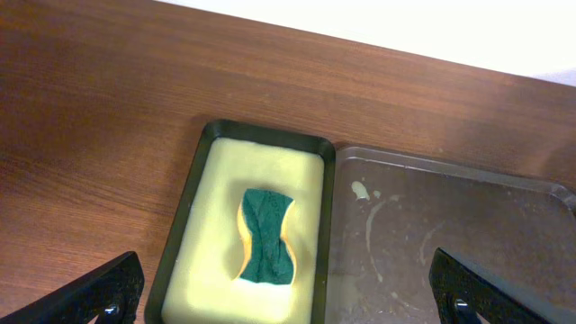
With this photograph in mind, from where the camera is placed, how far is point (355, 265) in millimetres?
384

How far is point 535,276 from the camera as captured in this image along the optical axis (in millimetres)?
407

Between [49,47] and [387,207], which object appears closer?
[387,207]

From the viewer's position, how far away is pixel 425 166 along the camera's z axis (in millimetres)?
466

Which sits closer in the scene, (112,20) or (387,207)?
(387,207)

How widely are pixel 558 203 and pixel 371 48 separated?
1.394 ft

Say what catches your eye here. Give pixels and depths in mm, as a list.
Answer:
- green sponge (265, 235): 360 mm

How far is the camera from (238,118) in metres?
0.475

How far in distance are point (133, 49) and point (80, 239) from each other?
338mm

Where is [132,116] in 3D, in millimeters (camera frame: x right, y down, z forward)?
(-243, -72, 452)

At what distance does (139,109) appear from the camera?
0.460 meters

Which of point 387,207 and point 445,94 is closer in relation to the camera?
point 387,207

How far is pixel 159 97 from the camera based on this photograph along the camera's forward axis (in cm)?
47.6

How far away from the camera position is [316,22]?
1.891 feet

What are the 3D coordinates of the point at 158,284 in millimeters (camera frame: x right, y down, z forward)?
(-148, 139, 330)

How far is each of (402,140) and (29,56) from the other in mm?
641

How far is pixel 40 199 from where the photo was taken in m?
0.374

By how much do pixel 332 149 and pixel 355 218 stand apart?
0.103 metres
